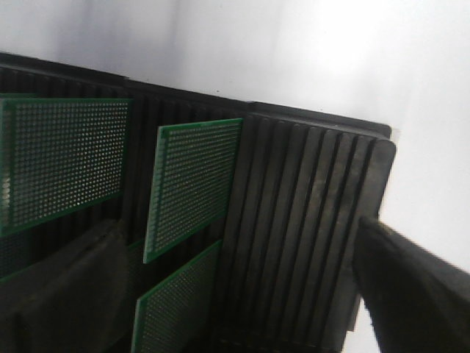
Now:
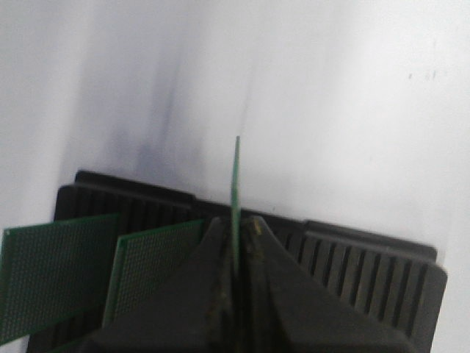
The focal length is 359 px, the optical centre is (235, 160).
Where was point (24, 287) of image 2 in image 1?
out of view
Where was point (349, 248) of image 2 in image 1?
[292, 125]
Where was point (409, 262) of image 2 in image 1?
[356, 137]
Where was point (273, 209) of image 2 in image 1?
[217, 93]
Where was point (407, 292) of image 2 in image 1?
[352, 167]
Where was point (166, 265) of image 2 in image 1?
[84, 144]
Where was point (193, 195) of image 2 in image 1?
[126, 77]
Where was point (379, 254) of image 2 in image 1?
[324, 131]
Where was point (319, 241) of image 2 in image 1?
[261, 119]
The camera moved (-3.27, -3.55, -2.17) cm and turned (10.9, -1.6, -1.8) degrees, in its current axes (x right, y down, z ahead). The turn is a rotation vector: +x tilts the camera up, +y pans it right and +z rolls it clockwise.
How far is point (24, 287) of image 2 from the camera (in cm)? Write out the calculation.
In image 1: out of view, so can't triangulate
Depth by eye ≈ 18.7 cm
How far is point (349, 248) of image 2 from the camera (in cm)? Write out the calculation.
In image 1: (292, 125)
Lens distortion: small
With the camera's turn undone = (292, 125) rotated by (-10.9, 1.6, 1.8) degrees = (302, 195)
Shift in y = 195 - 248 = -53 px
Pixels from centre = 195 - 160 = 35 px
Depth = (focal length * move down - pixels from centre * move ahead) / shift = (359 * (-3.55) - 35 * (-2.17)) / (-53) = (-1274.45 - (-75.95)) / (-53) = -1198.5 / (-53) = 22.6 cm
